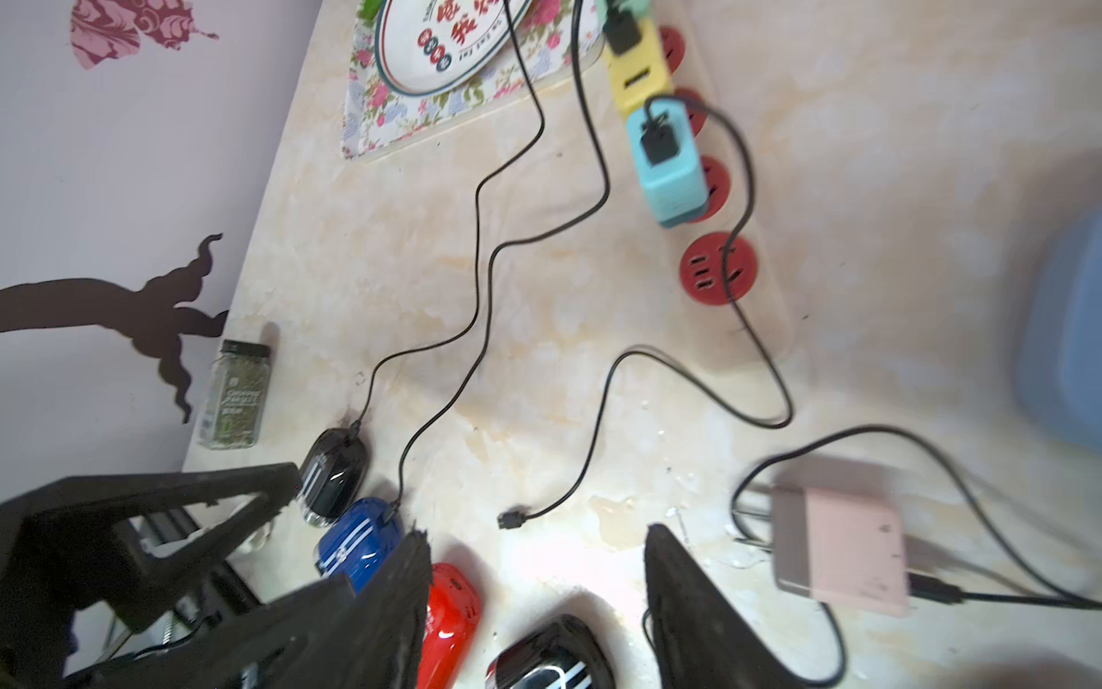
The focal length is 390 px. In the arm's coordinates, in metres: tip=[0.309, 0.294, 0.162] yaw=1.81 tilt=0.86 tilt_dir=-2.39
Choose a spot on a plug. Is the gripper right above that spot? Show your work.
Plug: pixel (660, 142)
Going straight down, the gripper lands at: (669, 491)
Gap right in the image ≈ 0.028 m (measured parallel to the ground, though from here the point appears left of the landing spot)
Gap up in the image ≈ 0.138 m
Image right, in the arm's axes = (cos(yaw), sin(yaw)) = (cos(1.81), sin(1.81)) = (-0.237, 0.972)
Image up, in the arm's axes = (-sin(yaw), cos(yaw)) = (-0.972, -0.237)
Move = gap right × image right + gap up × image up = 0.028 × (-0.237, 0.972) + 0.138 × (-0.972, -0.237) = (-0.141, -0.005) m
New position = tip + move = (0.309, 0.294) + (-0.141, -0.005) = (0.168, 0.289) m
Distance to move = √((-0.141)² + (-0.005)²) = 0.141 m
Lined up (within 0.02 m)? 0.141 ≥ 0.02, so no
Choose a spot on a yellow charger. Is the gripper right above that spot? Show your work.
Yellow charger: pixel (640, 77)
Going straight down, the gripper lands at: (669, 491)
Gap right in the image ≈ 0.020 m (measured parallel to the ground, though from here the point appears left of the landing spot)
Gap up in the image ≈ 0.182 m
Image right, in the arm's axes = (cos(yaw), sin(yaw)) = (cos(1.81), sin(1.81)) = (-0.237, 0.972)
Image up, in the arm's axes = (-sin(yaw), cos(yaw)) = (-0.972, -0.237)
Move = gap right × image right + gap up × image up = 0.020 × (-0.237, 0.972) + 0.182 × (-0.972, -0.237) = (-0.182, -0.024) m
New position = tip + move = (0.309, 0.294) + (-0.182, -0.024) = (0.127, 0.270) m
Distance to move = √((-0.182)² + (-0.024)²) = 0.184 m
Lined up (within 0.02 m)? 0.184 ≥ 0.02, so no
